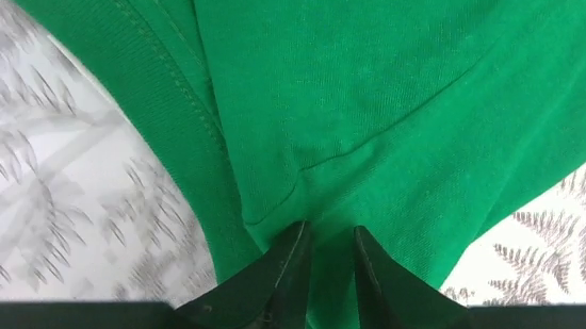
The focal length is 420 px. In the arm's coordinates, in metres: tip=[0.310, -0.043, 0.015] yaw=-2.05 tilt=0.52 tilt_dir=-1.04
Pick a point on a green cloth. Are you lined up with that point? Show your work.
Green cloth: at (399, 79)
Spot straight below the gripper: (328, 232)
Offset right in the image ≈ 0.023 m
Offset up in the image ≈ 0.054 m
Image right, in the arm's axes = (cos(yaw), sin(yaw)) = (cos(-2.05), sin(-2.05)) = (-0.461, -0.887)
Image up, in the arm's axes = (-sin(yaw), cos(yaw)) = (0.887, -0.461)
Move = offset right × image right + offset up × image up = 0.023 × (-0.461, -0.887) + 0.054 × (0.887, -0.461) = (0.037, -0.045) m
New position = tip + move = (0.310, -0.043) + (0.037, -0.045) = (0.347, -0.088) m
Length of the move = √(0.037² + (-0.045)²) = 0.058 m
Lined up (within 0.02 m)? 0.058 ≥ 0.02, so no
